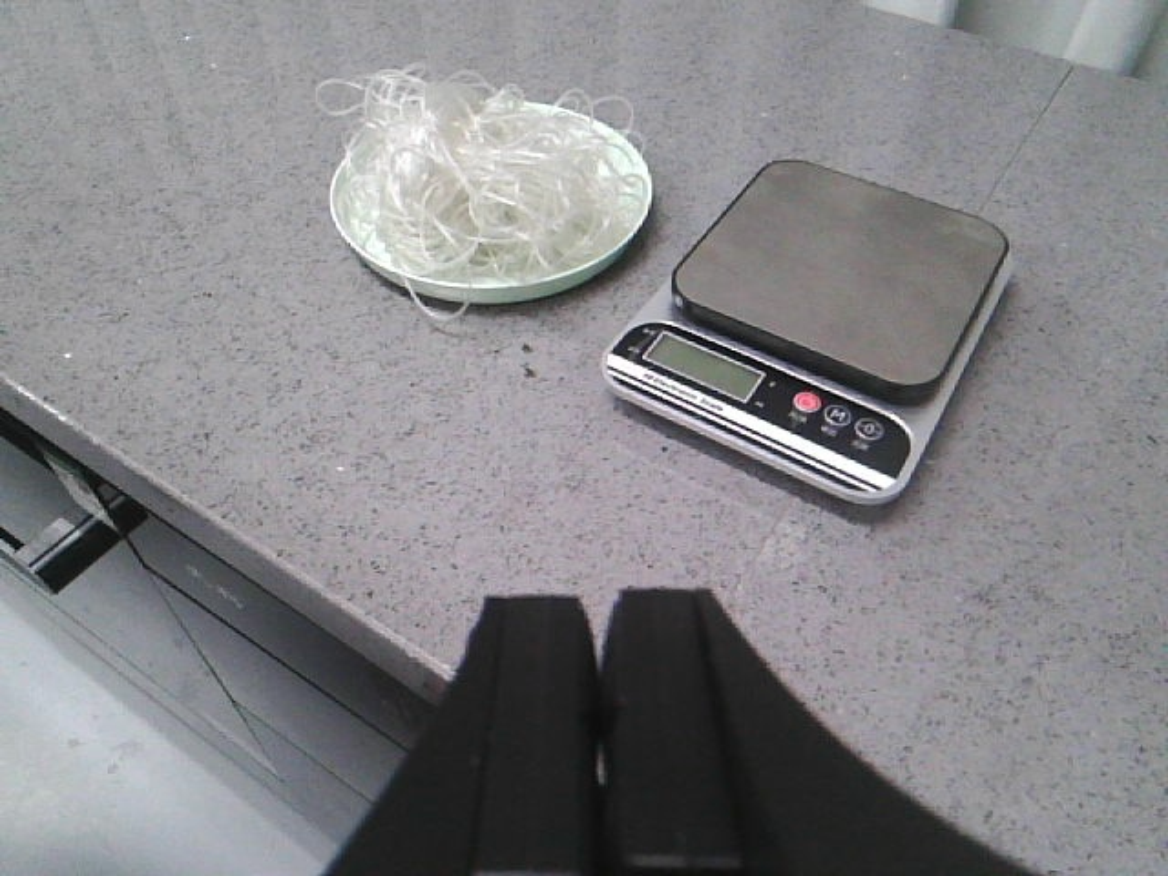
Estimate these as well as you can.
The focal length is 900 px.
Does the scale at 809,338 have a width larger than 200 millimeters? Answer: no
